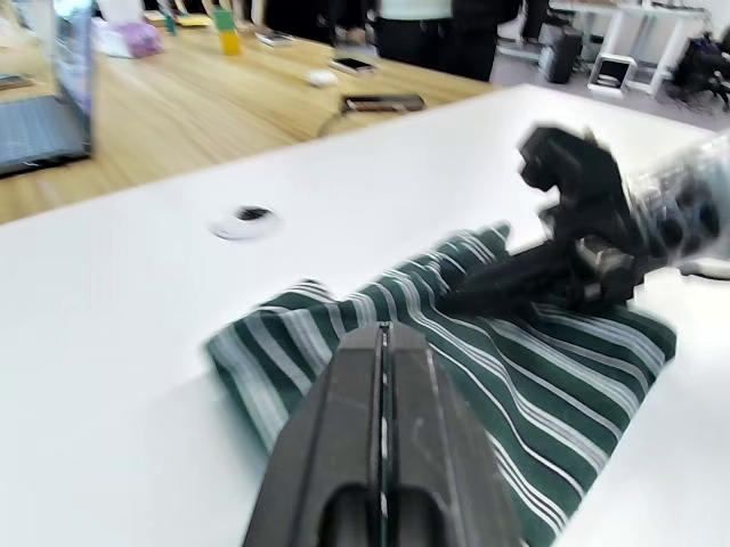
greater camera distance (the wooden desk located at (171, 101), the T-shirt located at (479, 366)):
the wooden desk
greater camera distance (pixel (353, 397), pixel (243, 484)):
pixel (243, 484)
greater camera distance (pixel (203, 419), pixel (305, 290)):
pixel (305, 290)
